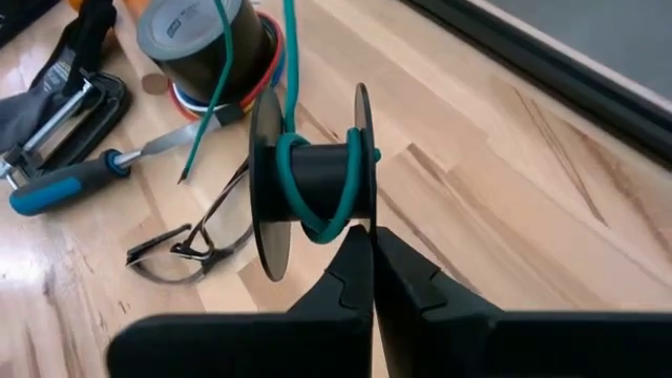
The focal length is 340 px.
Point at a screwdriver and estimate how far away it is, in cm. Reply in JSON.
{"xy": [70, 183], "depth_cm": 32.9}
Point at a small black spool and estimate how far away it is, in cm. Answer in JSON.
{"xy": [318, 159], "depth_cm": 11.3}
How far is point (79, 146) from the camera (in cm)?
37.4
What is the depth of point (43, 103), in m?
0.41
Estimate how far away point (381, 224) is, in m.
0.26
